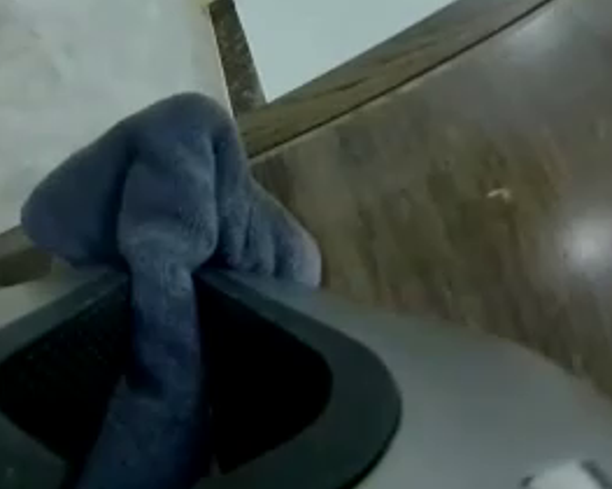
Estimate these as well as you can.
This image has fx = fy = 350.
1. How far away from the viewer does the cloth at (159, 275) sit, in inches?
3.8 in
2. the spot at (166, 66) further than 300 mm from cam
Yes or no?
Yes
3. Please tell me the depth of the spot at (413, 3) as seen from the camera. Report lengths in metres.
0.681 m
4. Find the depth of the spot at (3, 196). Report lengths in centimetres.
22.7 cm
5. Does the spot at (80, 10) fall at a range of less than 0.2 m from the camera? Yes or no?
No
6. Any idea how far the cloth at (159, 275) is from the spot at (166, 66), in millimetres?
605 mm
